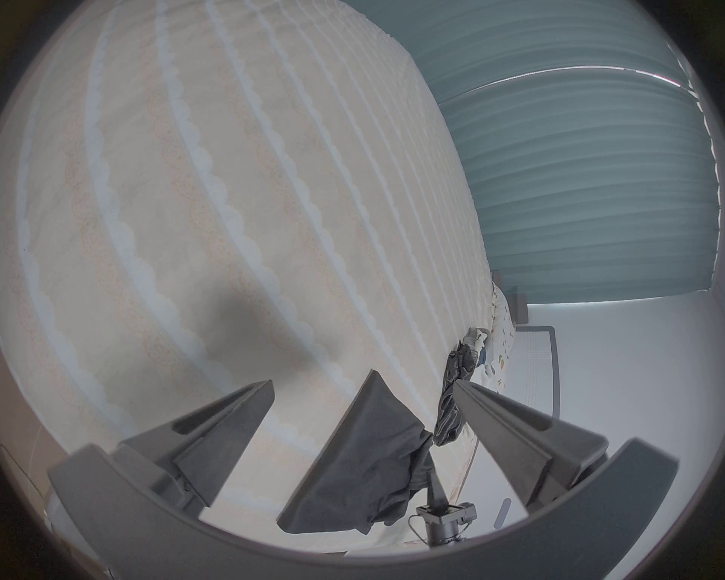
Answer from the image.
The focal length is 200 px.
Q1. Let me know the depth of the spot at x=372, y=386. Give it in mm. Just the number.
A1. 226

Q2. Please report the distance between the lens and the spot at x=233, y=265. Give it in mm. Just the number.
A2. 131

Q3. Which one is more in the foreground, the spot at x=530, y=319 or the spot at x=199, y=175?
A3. spot at x=199, y=175

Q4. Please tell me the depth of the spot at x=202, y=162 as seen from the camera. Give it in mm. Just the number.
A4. 108

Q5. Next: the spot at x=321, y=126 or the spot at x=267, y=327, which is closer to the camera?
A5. spot at x=267, y=327

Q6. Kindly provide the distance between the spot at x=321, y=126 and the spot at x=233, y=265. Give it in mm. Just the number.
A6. 200

